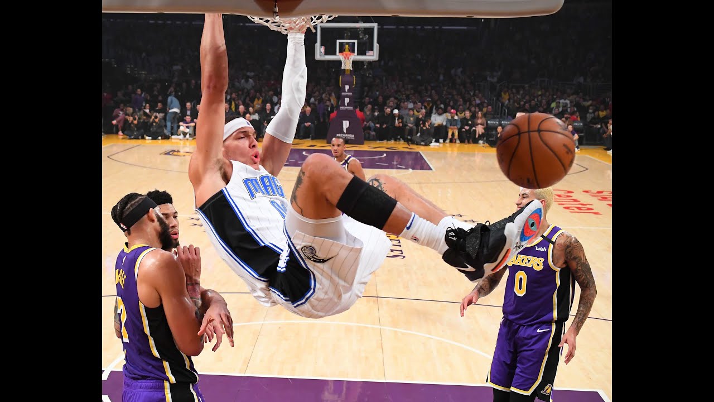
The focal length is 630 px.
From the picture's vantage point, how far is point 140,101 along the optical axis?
2178cm

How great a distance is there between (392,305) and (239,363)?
201cm

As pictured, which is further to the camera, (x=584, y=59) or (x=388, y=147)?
(x=584, y=59)

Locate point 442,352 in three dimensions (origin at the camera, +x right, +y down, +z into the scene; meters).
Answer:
(0.78, 1.38, 5.75)

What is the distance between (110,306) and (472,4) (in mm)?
5425

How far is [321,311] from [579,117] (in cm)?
2001

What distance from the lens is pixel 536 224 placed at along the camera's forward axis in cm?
304

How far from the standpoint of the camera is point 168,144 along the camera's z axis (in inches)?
757

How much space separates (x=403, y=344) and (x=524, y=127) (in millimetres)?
3292

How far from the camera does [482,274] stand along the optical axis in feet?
10.3

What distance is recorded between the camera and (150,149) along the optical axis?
1781 cm

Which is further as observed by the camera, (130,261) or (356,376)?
(356,376)

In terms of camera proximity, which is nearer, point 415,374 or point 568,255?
point 568,255

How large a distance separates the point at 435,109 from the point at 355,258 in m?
19.2

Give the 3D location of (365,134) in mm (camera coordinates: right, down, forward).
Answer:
(294, -2270, 21531)

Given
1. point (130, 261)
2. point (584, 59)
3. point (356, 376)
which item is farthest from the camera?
point (584, 59)

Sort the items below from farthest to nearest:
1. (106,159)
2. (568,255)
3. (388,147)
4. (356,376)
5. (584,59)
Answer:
(584,59) → (388,147) → (106,159) → (356,376) → (568,255)

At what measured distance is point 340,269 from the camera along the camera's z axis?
3432 millimetres

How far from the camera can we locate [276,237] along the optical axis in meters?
3.66

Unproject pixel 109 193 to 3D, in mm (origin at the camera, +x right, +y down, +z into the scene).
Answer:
(-4540, -138, 11578)

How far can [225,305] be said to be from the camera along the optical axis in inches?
135

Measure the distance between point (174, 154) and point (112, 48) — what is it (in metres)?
10.3

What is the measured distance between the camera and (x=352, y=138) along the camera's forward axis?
19844 millimetres
